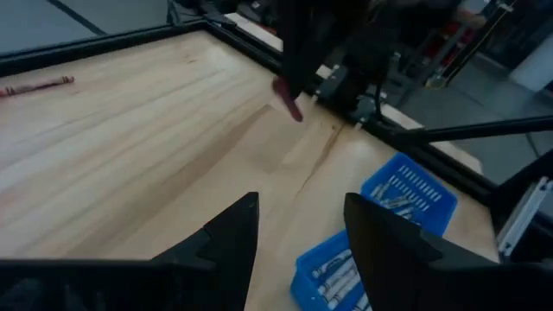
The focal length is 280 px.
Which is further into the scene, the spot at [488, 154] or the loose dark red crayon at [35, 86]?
spot at [488, 154]
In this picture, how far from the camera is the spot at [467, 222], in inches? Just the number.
19.5
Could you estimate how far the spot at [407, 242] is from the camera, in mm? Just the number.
67
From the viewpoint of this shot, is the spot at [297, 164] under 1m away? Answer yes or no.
Yes.
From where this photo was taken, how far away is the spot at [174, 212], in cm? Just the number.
30.9
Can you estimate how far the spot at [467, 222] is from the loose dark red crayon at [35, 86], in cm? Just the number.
69.6
